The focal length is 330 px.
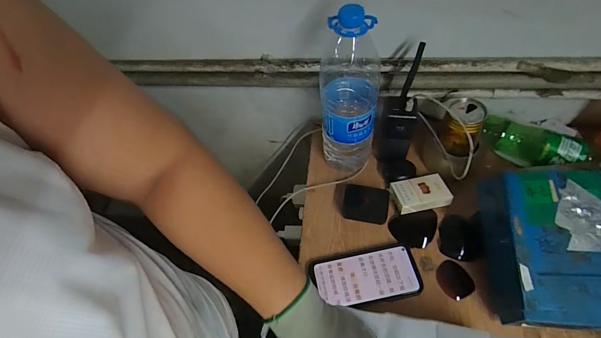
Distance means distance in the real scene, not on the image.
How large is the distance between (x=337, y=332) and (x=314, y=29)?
1.432ft

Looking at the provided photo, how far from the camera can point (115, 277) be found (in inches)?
8.60

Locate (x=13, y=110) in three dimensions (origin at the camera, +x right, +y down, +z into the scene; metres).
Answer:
(-0.171, -0.035, 0.194)

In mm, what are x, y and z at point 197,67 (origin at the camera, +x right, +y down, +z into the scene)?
(-189, -186, 599)

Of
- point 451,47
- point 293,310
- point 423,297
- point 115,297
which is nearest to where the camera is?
point 115,297

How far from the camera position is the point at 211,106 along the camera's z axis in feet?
2.343

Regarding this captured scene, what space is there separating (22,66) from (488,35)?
2.040ft

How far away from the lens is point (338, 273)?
0.514 meters

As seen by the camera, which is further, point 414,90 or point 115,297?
point 414,90

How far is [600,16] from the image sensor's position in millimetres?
479

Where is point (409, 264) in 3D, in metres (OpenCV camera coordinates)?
(0.172, 0.151, 0.512)

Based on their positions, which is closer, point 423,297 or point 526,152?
point 423,297

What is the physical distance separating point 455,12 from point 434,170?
0.846 feet

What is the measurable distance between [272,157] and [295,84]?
11.15 inches

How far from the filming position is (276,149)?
84.8cm

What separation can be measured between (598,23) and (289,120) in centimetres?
53.9

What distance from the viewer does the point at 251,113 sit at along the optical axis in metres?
0.720

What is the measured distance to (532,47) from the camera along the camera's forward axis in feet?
1.826

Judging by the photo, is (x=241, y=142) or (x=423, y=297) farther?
(x=241, y=142)

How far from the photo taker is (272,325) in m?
0.316

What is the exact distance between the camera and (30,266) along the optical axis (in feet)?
0.532

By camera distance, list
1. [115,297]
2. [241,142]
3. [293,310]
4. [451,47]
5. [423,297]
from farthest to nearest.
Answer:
[241,142] → [451,47] → [423,297] → [293,310] → [115,297]

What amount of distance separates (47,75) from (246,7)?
0.391m
